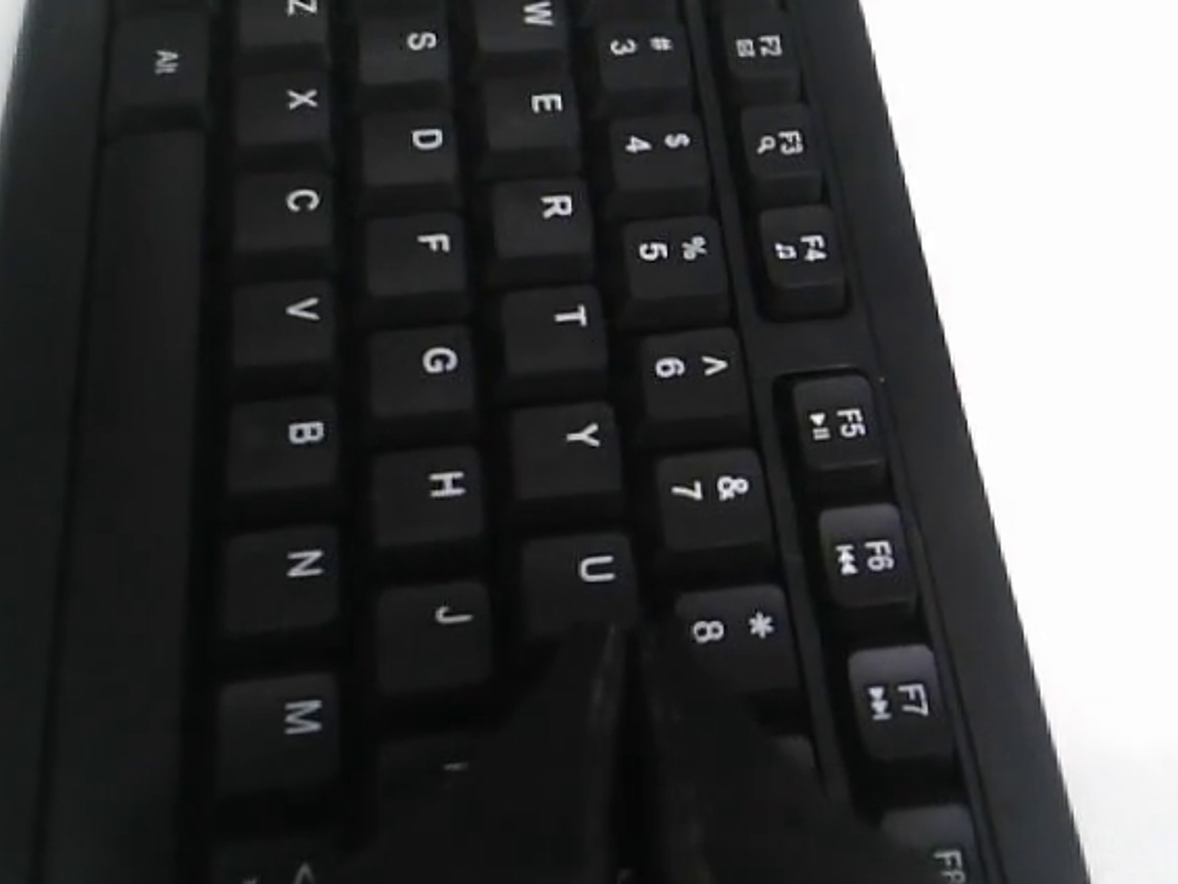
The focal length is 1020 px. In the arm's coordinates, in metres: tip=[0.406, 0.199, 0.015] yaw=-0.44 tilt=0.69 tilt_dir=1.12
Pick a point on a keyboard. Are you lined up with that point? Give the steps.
Keyboard: pixel (420, 338)
Where the gripper would land, going straight down: (627, 749)
Offset right in the picture: about -0.030 m
Offset up in the picture: about 0.057 m
Picture right, in the arm's axes = (cos(yaw), sin(yaw)) = (cos(-0.44), sin(-0.44)) = (0.905, -0.426)
Picture up, in the arm's axes = (-sin(yaw), cos(yaw)) = (0.426, 0.905)
Move = offset right * picture right + offset up * picture up = -0.030 * (0.905, -0.426) + 0.057 * (0.426, 0.905) = (-0.003, 0.064) m
New position = tip + move = (0.406, 0.199) + (-0.003, 0.064) = (0.403, 0.263) m
Distance to move = sqrt((-0.003)^2 + 0.064^2) = 0.064 m
Lined up (within 0.02 m)? 0.064 >= 0.02, so no
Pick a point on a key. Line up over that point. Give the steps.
Key: pixel (434, 626)
Where the gripper would land, going straight down: (627, 749)
Offset right in the picture: about -0.024 m
Offset up in the picture: about 0.015 m
Picture right, in the arm's axes = (cos(yaw), sin(yaw)) = (cos(-0.44), sin(-0.44)) = (0.905, -0.426)
Picture up, in the arm's axes = (-sin(yaw), cos(yaw)) = (0.426, 0.905)
Move = offset right * picture right + offset up * picture up = -0.024 * (0.905, -0.426) + 0.015 * (0.426, 0.905) = (-0.015, 0.024) m
New position = tip + move = (0.406, 0.199) + (-0.015, 0.024) = (0.391, 0.223) m
Distance to move = sqrt((-0.015)^2 + 0.024^2) = 0.028 m
Lined up already (within 0.02 m)? 0.028 >= 0.02, so no
